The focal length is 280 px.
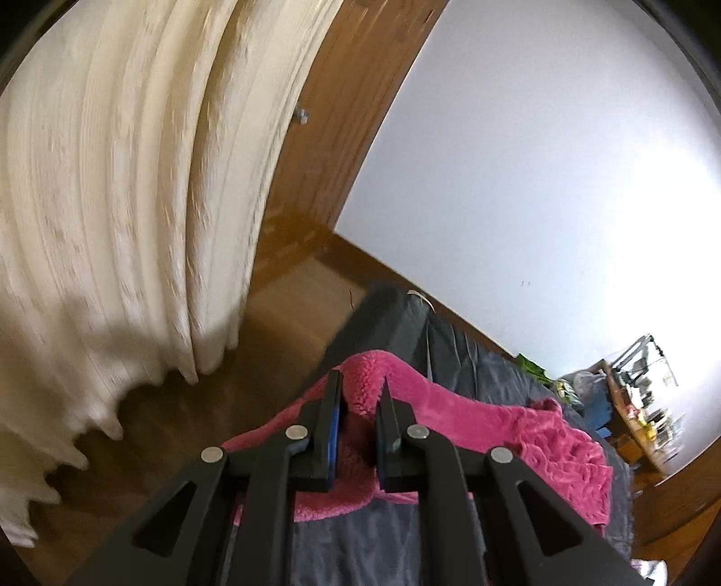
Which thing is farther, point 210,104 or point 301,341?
point 301,341

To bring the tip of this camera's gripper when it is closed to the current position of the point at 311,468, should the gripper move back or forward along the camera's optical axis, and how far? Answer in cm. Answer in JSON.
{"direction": "back", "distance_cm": 6.4}

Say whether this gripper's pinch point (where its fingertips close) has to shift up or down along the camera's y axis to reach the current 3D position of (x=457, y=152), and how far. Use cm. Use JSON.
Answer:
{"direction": "up", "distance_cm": 89.3}

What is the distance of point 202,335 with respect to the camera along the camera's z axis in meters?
0.809

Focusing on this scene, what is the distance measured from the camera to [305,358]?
1.274 meters

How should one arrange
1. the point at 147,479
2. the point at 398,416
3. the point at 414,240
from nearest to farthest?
1. the point at 398,416
2. the point at 147,479
3. the point at 414,240

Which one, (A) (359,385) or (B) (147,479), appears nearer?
(A) (359,385)

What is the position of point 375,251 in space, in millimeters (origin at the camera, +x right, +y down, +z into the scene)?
(133, -364, 1876)

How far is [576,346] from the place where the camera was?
56.76 inches

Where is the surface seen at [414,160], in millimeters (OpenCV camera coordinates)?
(343, -849, 1457)

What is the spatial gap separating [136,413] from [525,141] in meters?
2.180

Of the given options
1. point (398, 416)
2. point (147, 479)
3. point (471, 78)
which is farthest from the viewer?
point (471, 78)

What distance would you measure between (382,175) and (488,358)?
1.373m

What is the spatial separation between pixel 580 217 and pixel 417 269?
111.6 cm

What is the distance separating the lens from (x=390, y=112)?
136.2 centimetres

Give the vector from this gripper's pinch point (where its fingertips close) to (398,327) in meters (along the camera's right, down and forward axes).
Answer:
(0.084, 0.009, 0.412)

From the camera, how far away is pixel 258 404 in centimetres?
101.1

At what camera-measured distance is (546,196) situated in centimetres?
118.5

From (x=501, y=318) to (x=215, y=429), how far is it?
1.715m

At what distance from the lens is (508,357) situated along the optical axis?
1.745m

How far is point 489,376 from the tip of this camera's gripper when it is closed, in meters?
0.520

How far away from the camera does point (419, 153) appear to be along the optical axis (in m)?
1.421

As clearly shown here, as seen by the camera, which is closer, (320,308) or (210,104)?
(210,104)

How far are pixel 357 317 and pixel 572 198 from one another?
145.7 centimetres

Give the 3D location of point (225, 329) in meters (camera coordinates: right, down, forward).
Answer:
(-0.477, 0.090, 0.937)

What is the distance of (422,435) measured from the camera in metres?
0.075

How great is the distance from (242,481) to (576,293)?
1.874m
